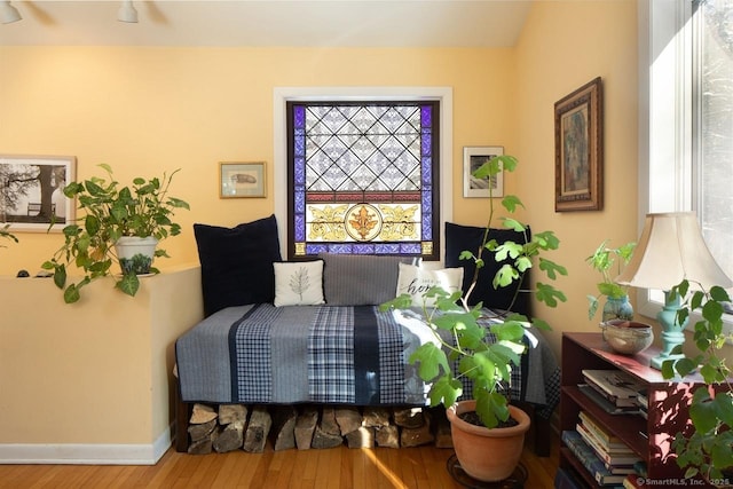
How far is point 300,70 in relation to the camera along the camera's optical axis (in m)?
2.99

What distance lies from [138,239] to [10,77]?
7.03 feet

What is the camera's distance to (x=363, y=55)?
2986 millimetres

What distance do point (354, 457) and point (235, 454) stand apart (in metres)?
0.61

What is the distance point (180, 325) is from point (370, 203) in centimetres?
156

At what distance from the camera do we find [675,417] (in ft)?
3.65

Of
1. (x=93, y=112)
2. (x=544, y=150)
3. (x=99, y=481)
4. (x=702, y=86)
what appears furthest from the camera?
(x=93, y=112)

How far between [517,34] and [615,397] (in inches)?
99.6

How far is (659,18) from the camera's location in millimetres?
1594

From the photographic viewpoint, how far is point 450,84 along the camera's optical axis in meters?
3.00

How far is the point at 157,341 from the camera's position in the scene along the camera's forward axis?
2.03 m

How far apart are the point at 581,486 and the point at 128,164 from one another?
3.33 metres

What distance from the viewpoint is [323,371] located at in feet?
6.66

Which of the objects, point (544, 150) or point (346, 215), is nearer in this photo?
point (544, 150)

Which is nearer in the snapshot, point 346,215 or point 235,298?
point 235,298

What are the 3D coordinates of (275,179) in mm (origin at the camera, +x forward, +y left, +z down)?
(3016, 677, -485)

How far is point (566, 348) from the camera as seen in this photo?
1664 mm

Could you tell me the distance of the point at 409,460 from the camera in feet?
6.57

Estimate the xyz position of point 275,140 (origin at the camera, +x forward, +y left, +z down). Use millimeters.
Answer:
(3008, 675, -772)

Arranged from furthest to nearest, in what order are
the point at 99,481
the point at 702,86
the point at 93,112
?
the point at 93,112, the point at 99,481, the point at 702,86

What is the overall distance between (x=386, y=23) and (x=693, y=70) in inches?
75.3

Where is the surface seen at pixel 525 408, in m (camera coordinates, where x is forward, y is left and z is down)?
(2.05, -0.80, 0.83)
